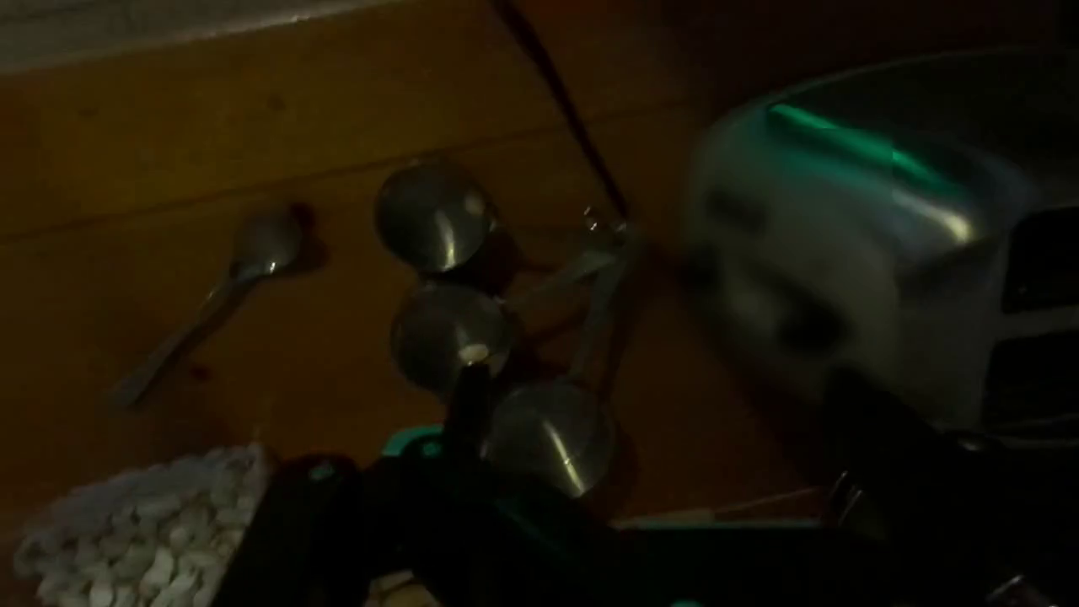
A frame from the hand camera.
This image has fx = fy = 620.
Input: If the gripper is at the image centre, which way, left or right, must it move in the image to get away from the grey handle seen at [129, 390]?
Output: right
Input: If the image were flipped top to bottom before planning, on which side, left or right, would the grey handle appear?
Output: left
